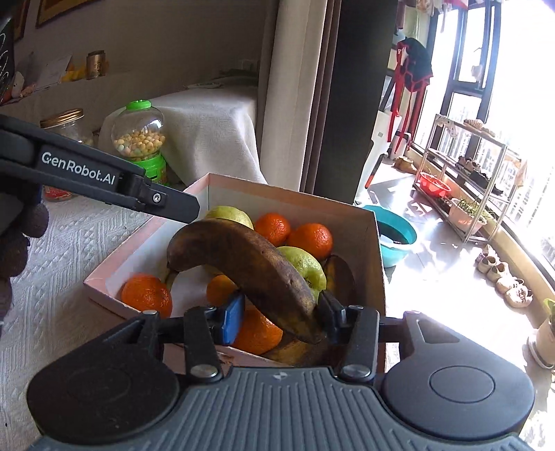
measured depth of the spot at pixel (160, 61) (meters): 0.909
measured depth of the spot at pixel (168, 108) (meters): 0.333
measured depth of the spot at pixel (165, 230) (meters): 0.223
